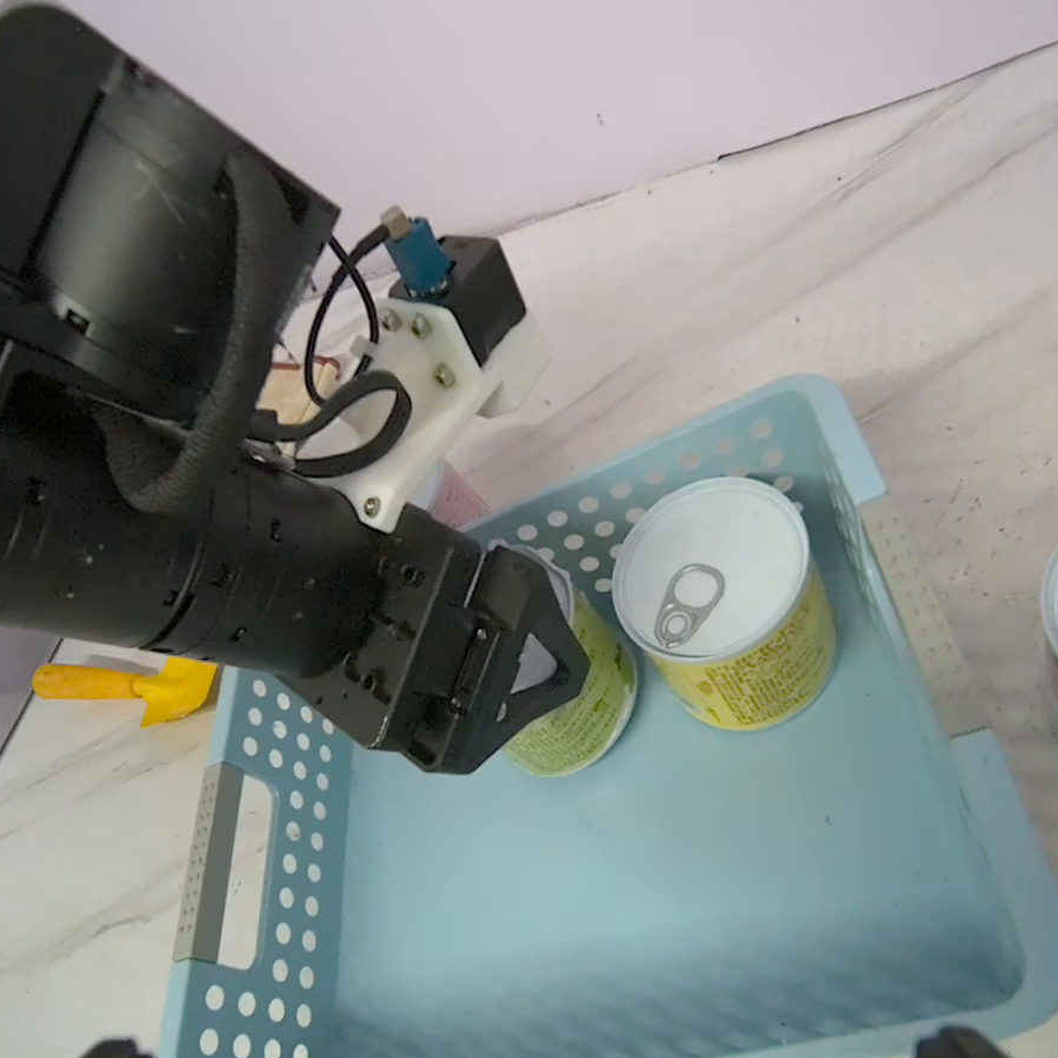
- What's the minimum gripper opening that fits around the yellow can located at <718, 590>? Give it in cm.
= 7.0
